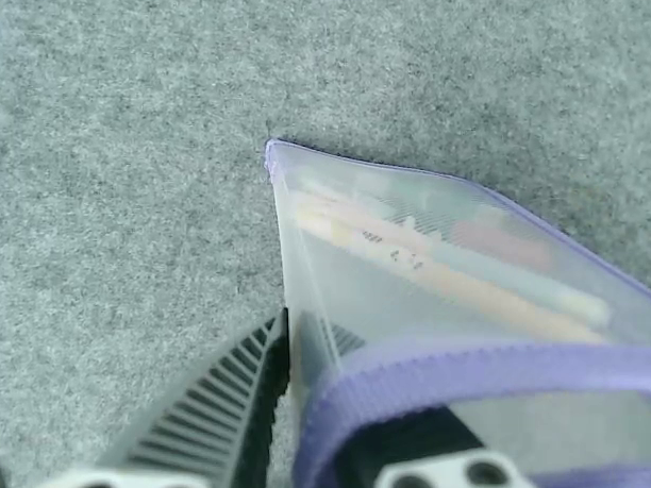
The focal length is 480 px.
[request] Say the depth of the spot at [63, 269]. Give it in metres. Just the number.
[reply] 0.262
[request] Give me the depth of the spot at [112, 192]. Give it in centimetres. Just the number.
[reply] 26.6
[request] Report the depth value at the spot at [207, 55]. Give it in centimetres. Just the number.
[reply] 27.4
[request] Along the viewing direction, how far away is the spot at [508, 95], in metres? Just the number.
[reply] 0.294
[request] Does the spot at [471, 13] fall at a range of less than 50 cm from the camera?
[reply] Yes.
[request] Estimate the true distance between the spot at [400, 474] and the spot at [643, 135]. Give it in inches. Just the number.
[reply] 12.5
